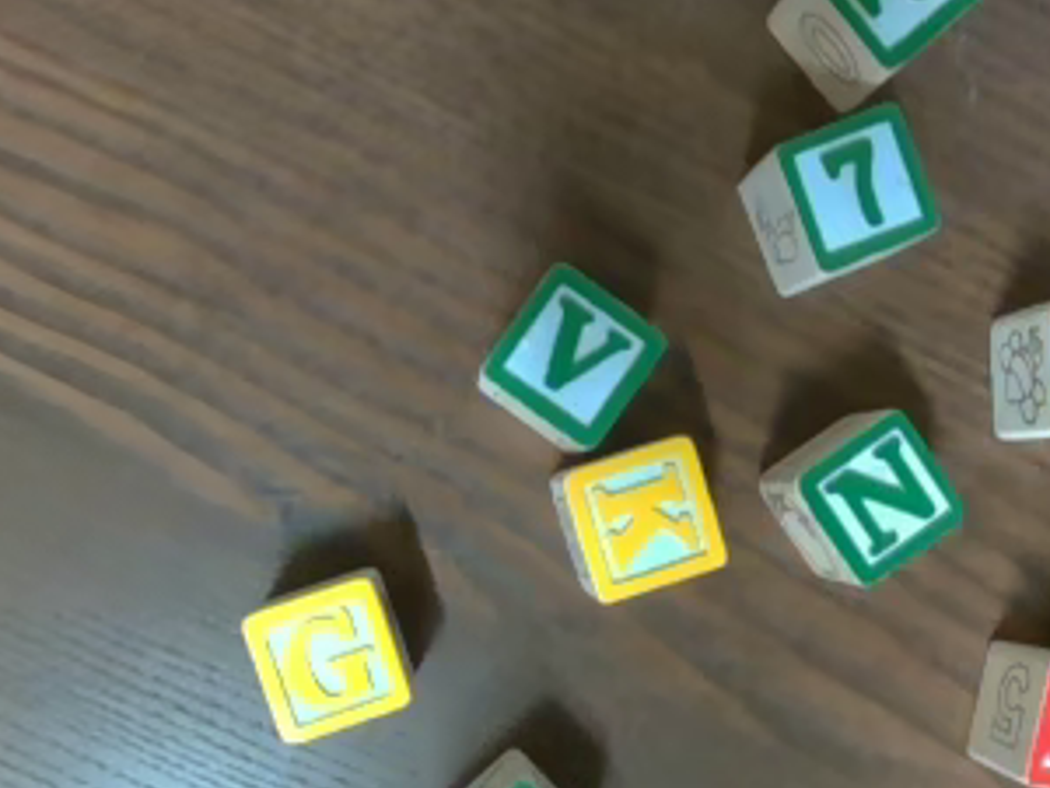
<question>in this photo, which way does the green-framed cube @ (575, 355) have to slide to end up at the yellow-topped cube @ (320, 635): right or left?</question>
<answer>Left</answer>
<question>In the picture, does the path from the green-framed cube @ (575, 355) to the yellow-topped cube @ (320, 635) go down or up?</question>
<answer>Down</answer>
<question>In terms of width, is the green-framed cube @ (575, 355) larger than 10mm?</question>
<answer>Yes</answer>
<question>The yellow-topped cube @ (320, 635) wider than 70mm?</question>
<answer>No</answer>
